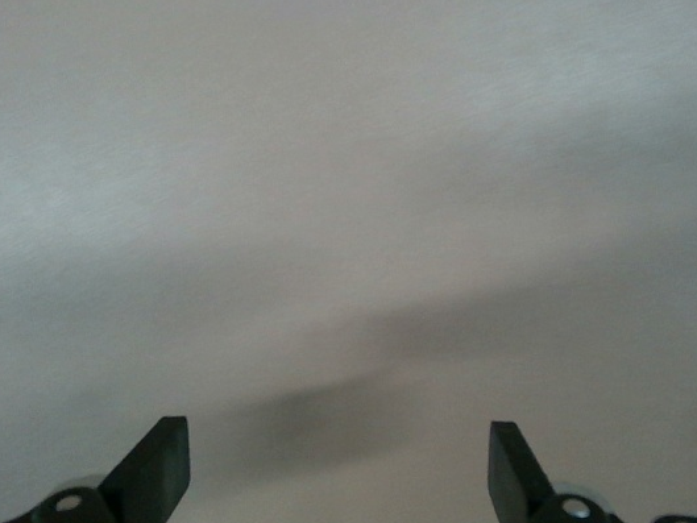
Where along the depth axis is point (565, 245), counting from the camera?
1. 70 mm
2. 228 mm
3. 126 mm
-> 2
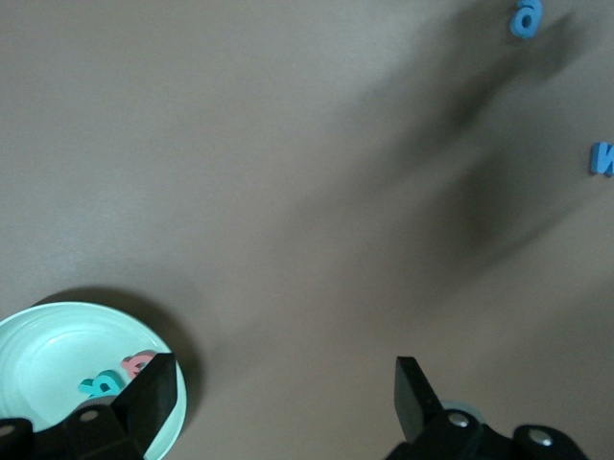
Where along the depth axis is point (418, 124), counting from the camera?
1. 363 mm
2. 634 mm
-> 1
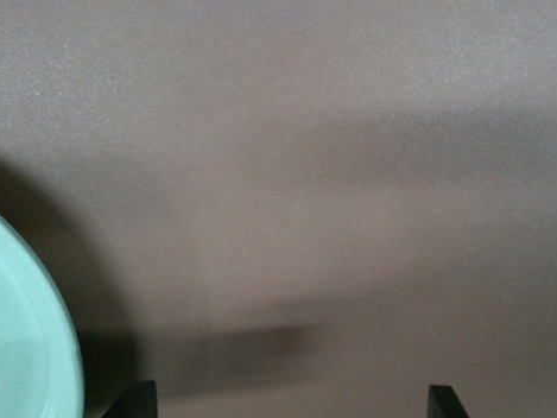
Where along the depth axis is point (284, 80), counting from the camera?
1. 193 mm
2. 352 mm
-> 1
